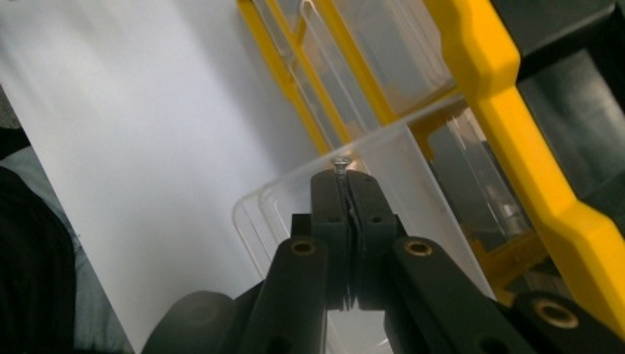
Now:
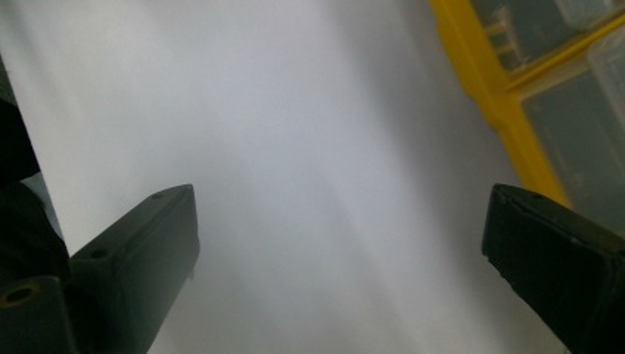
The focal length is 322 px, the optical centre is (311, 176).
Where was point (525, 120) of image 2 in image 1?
[300, 97]
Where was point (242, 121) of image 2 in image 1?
[153, 107]
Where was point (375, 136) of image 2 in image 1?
[229, 111]
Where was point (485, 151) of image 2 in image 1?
[290, 115]
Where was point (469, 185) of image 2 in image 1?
[282, 133]
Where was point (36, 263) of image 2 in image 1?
[20, 211]
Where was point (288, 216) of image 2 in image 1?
[183, 157]
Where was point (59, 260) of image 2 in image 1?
[36, 210]
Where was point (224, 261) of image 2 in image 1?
[148, 184]
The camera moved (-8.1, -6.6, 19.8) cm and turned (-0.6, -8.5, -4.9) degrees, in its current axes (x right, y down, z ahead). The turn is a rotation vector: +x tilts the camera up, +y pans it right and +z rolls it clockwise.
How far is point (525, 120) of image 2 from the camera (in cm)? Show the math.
Match in image 1: (300, 97)
Lens distortion: small
Without the rotation = (300, 97) rotated by (0.6, 8.5, 4.9) degrees = (355, 94)
Parallax in x = 355 - 525 = -170 px
Pixels from centre = 355 - 311 = 44 px
Depth = (focal length · move right - pixels from centre · move ahead) / parallax = (322 · (-8.1) - 44 · 19.8) / (-170) = (-2608.2 - 871.2) / (-170) = -3479.4 / (-170) = 20.5 cm
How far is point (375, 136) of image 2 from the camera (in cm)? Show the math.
Match in image 1: (229, 111)
Lens distortion: small
Without the rotation = (229, 111) rotated by (0.6, 8.5, 4.9) degrees = (284, 105)
Parallax in x = 284 - 375 = -91 px
Pixels from centre = 284 - 311 = -27 px
Depth = (focal length · move right - pixels from centre · move ahead) / parallax = (322 · (-8.1) - (-27) · 19.8) / (-91) = (-2608.2 - (-534.6)) / (-91) = -2073.6 / (-91) = 22.8 cm
